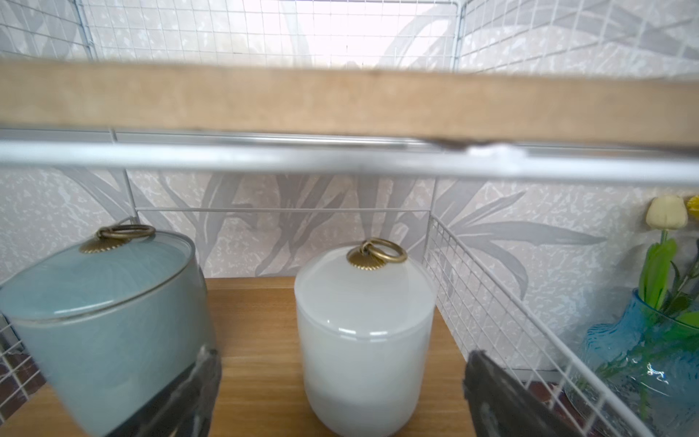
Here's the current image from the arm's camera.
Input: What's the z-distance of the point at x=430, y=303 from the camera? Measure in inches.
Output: 4.7 in
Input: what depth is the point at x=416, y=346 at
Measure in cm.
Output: 11.8 cm
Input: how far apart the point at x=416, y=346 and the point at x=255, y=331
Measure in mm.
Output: 141 mm
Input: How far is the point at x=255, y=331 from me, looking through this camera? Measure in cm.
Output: 20.4 cm
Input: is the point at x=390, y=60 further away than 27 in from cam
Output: No
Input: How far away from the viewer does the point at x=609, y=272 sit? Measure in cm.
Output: 40.1 cm
